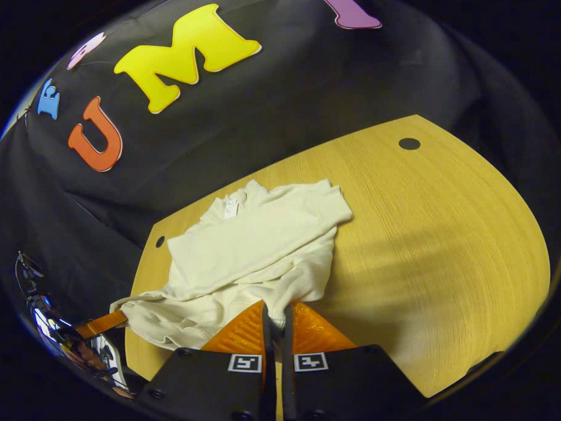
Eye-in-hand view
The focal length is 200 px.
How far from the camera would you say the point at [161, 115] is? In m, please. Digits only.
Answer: 0.420
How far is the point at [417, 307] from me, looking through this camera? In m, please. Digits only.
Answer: 0.184
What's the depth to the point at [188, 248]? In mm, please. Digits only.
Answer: 441
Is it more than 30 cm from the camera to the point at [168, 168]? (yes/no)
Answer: yes
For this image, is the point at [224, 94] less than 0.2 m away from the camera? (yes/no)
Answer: no
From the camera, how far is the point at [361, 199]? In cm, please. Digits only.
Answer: 35.5
